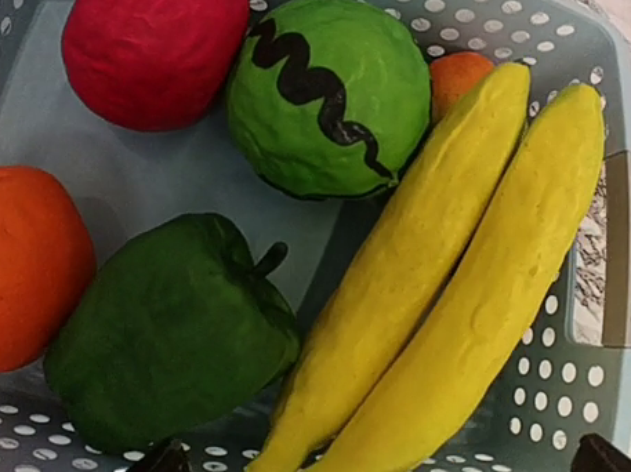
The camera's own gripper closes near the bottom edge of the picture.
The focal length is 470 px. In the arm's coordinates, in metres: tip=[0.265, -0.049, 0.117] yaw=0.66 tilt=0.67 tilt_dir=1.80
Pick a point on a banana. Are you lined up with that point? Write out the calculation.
Banana: pixel (431, 389)
Where the gripper would land if it went straight down: (342, 429)
Error right in the picture ≈ 0.023 m
Error up in the picture ≈ 0.013 m
Picture right, in the arm's axes = (cos(yaw), sin(yaw)) = (cos(0.66), sin(0.66)) = (0.790, 0.613)
Picture up, in the arm's axes = (-sin(yaw), cos(yaw)) = (-0.613, 0.790)
Move = error right × picture right + error up × picture up = 0.023 × (0.790, 0.613) + 0.013 × (-0.613, 0.790) = (0.010, 0.024) m
New position = tip + move = (0.265, -0.049) + (0.010, 0.024) = (0.275, -0.025) m
Distance to move = √(0.010² + 0.024²) = 0.026 m
Lined up (within 0.02 m)? 0.026 ≥ 0.02, so no
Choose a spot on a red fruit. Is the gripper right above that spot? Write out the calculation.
Red fruit: pixel (155, 31)
Where the gripper would land if it went straight down: (342, 429)
Error right in the picture ≈ -0.062 m
Error up in the picture ≈ 0.122 m
Picture right, in the arm's axes = (cos(yaw), sin(yaw)) = (cos(0.66), sin(0.66)) = (0.790, 0.613)
Picture up, in the arm's axes = (-sin(yaw), cos(yaw)) = (-0.613, 0.790)
Move = error right × picture right + error up × picture up = -0.062 × (0.790, 0.613) + 0.122 × (-0.613, 0.790) = (-0.124, 0.058) m
New position = tip + move = (0.265, -0.049) + (-0.124, 0.058) = (0.141, 0.009) m
Distance to move = √((-0.124)² + 0.058²) = 0.137 m
Lined up (within 0.02 m)? 0.137 ≥ 0.02, so no
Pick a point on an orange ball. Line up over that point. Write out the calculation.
Orange ball: pixel (11, 256)
Where the gripper would land if it went straight down: (342, 429)
Error right in the picture ≈ -0.103 m
Error up in the picture ≈ 0.048 m
Picture right, in the arm's axes = (cos(yaw), sin(yaw)) = (cos(0.66), sin(0.66)) = (0.790, 0.613)
Picture up, in the arm's axes = (-sin(yaw), cos(yaw)) = (-0.613, 0.790)
Move = error right × picture right + error up × picture up = -0.103 × (0.790, 0.613) + 0.048 × (-0.613, 0.790) = (-0.111, -0.025) m
New position = tip + move = (0.265, -0.049) + (-0.111, -0.025) = (0.154, -0.074) m
Distance to move = √((-0.111)² + (-0.025)²) = 0.114 m
Lined up to begin with (within 0.02 m)? 0.114 ≥ 0.02, so no
